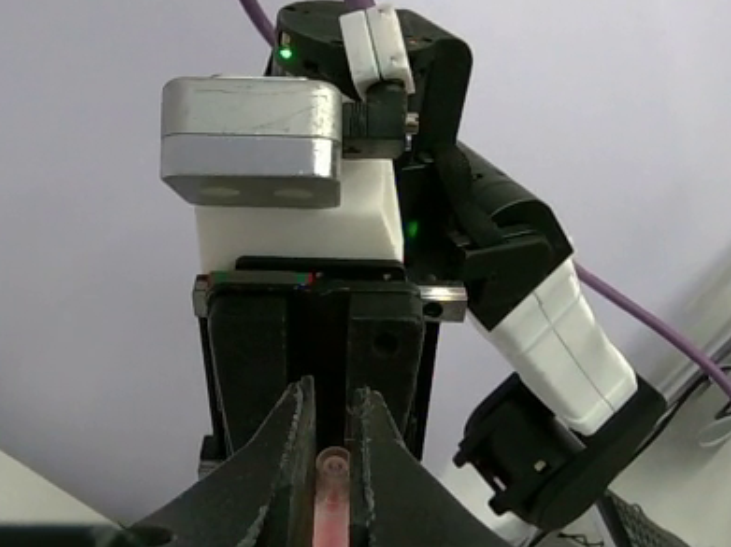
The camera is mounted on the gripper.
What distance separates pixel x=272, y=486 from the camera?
9.0 cm

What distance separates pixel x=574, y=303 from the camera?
39.8 cm

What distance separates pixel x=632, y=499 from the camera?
96.8 cm

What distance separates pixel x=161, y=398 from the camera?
78.2 cm

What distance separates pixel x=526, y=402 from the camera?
51.7 cm

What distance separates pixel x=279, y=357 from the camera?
20.0 cm

